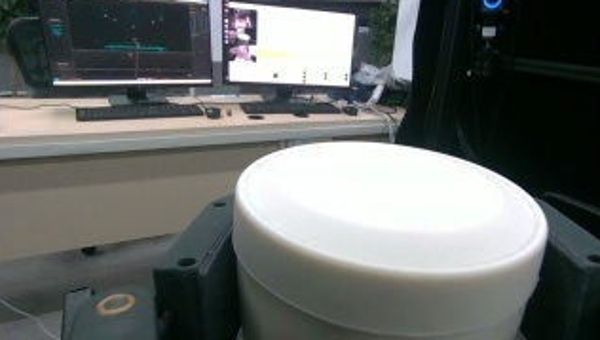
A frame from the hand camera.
[INFO] real distance the white jar near (384, 274) to point (468, 234): 0.019 metres.
[INFO] d(point (274, 133), point (597, 194)): 1.007 metres.
[INFO] point (468, 234) or point (139, 168) nearer camera: Point (468, 234).
[INFO] the white jar near (384, 274) depth (from camera): 0.055 metres.
[INFO] real distance point (420, 226) to point (206, 154): 1.414 metres.
[INFO] distance camera to point (280, 302): 0.064 metres.
